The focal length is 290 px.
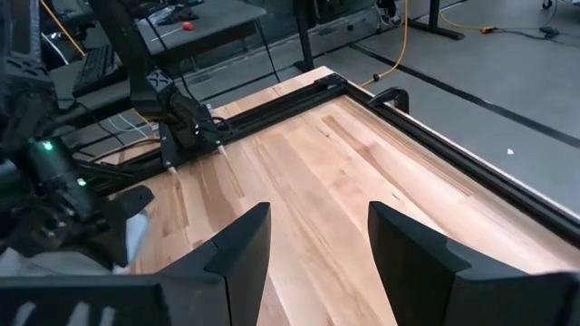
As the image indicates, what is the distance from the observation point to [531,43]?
236.9 centimetres

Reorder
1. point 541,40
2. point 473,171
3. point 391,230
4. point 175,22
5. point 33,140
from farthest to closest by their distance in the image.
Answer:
point 541,40
point 175,22
point 473,171
point 33,140
point 391,230

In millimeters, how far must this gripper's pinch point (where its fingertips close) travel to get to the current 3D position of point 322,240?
307

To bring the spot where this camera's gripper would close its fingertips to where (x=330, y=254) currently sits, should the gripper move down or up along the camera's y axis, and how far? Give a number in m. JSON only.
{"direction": "down", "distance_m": 0.100}

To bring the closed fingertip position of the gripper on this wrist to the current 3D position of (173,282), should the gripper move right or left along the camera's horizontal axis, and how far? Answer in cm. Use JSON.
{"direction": "left", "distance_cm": 2.6}

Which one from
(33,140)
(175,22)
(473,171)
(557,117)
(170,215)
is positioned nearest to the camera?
(33,140)

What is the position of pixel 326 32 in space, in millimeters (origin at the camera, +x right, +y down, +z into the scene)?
(378, -1628, 3611)

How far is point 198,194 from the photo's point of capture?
0.53 m

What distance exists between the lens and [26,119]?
305mm

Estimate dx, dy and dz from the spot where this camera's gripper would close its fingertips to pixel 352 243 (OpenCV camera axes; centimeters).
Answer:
(6.5, 8.7, 28.0)

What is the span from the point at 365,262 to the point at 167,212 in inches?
13.55

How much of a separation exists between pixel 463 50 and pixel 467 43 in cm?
15.3

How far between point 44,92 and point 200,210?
262 mm

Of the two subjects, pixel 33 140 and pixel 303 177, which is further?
pixel 303 177

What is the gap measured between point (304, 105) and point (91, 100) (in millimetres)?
628

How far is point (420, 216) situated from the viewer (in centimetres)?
39.9

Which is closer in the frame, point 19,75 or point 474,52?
point 19,75

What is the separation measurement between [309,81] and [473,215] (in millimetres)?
513

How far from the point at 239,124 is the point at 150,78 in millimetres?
211

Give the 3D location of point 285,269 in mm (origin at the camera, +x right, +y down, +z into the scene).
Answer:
(-13, 137, 381)

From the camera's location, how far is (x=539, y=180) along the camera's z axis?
1.38 m

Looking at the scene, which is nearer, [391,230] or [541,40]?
[391,230]

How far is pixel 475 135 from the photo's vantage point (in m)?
1.70

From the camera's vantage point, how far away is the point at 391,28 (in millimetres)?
3268

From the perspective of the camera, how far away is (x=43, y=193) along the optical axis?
0.991ft

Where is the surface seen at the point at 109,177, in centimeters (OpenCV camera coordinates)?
(-36.6, 2.6, 57.0)

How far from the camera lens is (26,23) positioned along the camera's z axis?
32.7cm
